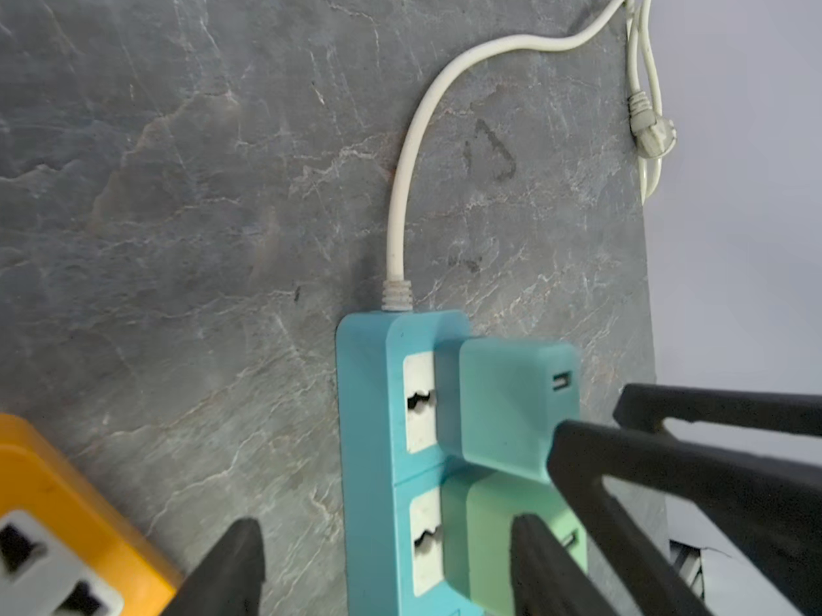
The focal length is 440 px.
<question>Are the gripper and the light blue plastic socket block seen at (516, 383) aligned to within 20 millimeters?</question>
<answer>No</answer>
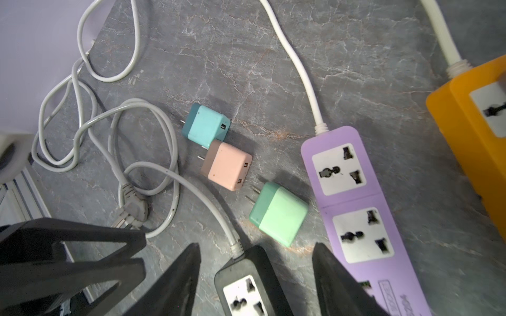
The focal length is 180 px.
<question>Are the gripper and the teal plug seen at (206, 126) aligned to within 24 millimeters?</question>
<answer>No</answer>
